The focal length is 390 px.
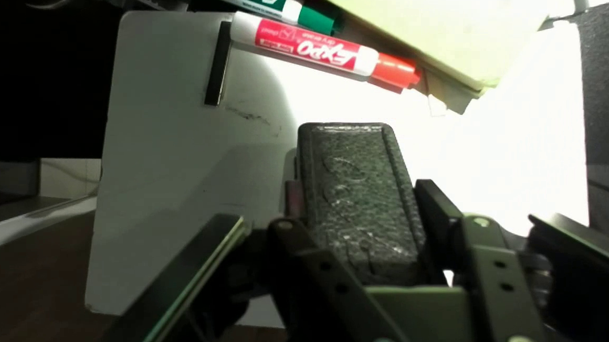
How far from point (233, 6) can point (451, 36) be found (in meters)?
0.138

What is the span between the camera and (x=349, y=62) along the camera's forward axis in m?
0.233

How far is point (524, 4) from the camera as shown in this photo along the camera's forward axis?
0.211 meters

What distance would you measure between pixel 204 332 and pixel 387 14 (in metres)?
0.191

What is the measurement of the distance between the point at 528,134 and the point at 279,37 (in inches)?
6.33

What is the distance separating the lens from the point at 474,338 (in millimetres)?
82

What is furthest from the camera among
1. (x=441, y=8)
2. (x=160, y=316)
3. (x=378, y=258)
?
(x=441, y=8)

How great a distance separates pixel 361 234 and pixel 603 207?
141.0 cm

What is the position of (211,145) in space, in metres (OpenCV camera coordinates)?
(-0.060, -0.017, 0.249)

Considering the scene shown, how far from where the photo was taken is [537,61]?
0.236 meters

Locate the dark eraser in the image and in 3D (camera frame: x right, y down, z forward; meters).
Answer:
(353, 164), at (0.022, -0.003, 0.171)

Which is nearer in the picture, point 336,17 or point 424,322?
point 424,322

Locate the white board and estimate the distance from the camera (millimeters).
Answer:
[164, 132], 253 millimeters

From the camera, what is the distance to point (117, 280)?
9.54 inches

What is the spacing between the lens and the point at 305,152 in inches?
6.84

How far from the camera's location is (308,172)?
16.6cm

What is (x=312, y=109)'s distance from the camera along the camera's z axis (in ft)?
0.807

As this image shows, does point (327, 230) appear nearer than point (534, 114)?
Yes

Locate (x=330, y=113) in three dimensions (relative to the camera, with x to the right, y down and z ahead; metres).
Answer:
(0.016, -0.037, 0.245)
